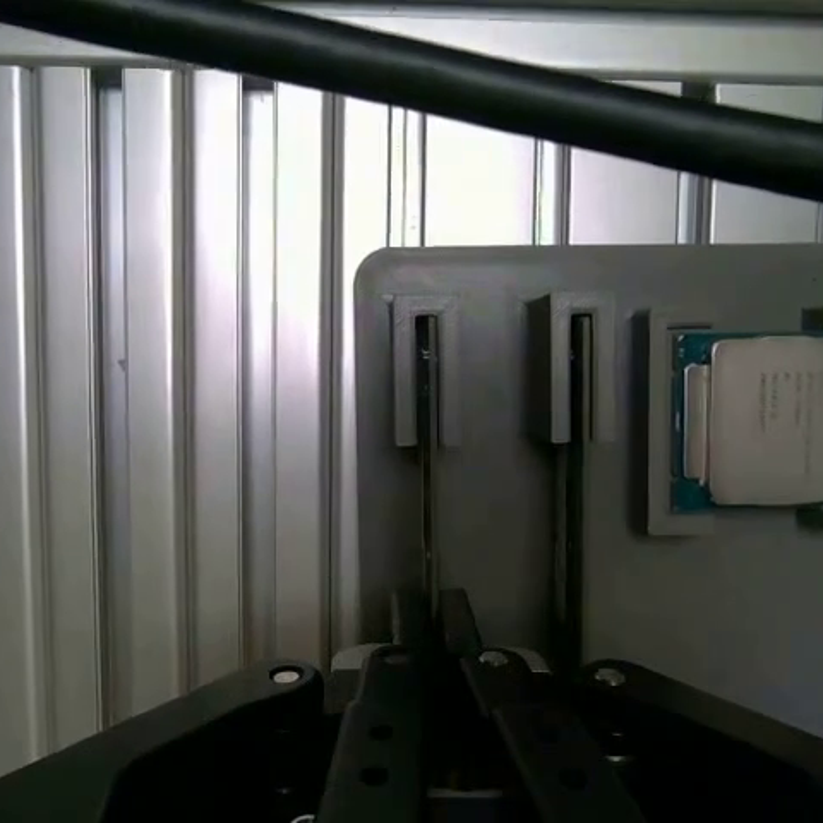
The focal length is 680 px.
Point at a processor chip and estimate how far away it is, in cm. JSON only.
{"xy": [774, 415], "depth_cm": 16.7}
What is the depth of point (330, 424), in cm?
18.6
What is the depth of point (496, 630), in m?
0.18
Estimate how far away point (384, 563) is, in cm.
18.2
